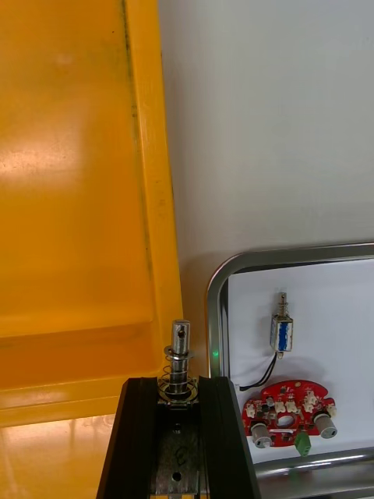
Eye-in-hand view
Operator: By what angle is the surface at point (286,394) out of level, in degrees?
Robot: Approx. 8°.
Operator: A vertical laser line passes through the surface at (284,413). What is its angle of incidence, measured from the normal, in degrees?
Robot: Approx. 28°.
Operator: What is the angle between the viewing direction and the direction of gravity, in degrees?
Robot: Approx. 14°.
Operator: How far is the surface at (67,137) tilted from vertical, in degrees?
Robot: Approx. 89°.
